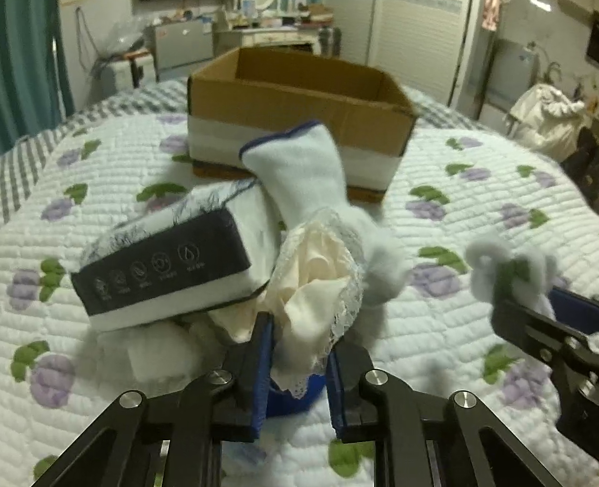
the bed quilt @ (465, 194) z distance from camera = 0.32 m
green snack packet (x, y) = not in the image
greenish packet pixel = not in view
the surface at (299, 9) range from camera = 1.91 m
